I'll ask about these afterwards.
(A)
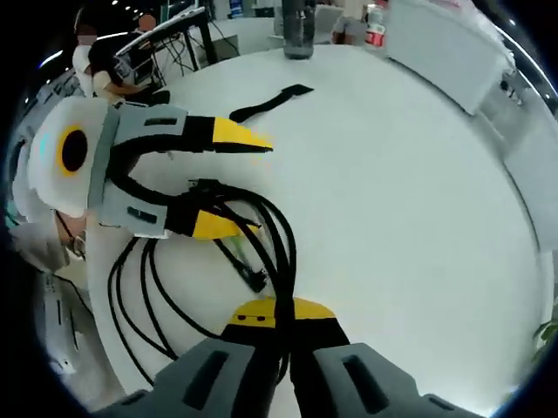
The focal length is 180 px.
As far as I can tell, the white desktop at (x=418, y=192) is 0.162 metres from the camera.
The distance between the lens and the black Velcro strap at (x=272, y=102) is 0.219 metres.
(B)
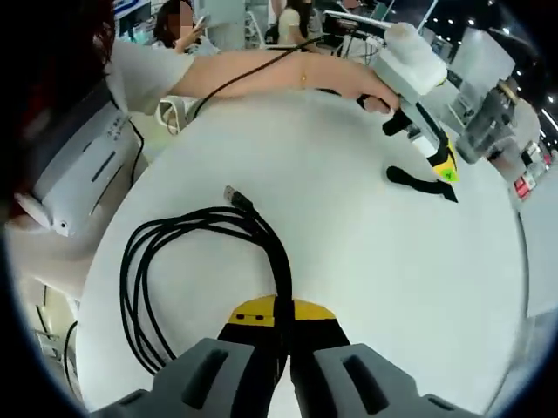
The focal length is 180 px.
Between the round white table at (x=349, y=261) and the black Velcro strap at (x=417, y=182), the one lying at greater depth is the black Velcro strap.
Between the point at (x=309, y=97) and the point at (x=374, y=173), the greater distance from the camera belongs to the point at (x=309, y=97).
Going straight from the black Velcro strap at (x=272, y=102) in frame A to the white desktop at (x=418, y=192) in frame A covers 0.212 metres.
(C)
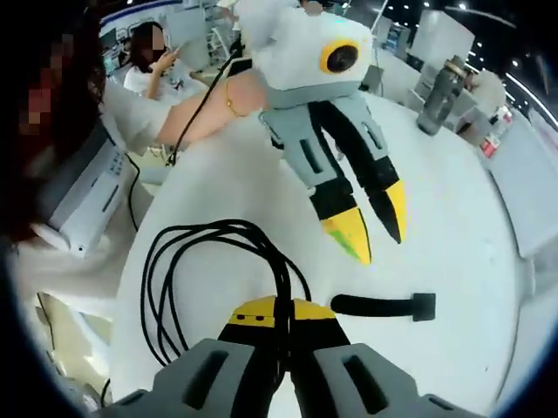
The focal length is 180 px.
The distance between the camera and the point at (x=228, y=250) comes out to 0.178 metres.
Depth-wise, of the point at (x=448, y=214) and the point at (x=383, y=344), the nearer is the point at (x=383, y=344).
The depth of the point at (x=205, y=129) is 0.249 metres.
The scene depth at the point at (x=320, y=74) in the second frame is 0.183 metres.
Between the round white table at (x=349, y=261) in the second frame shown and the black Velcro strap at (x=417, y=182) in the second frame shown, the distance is 0.144 metres.
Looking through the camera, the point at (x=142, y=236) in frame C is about 0.172 metres away.
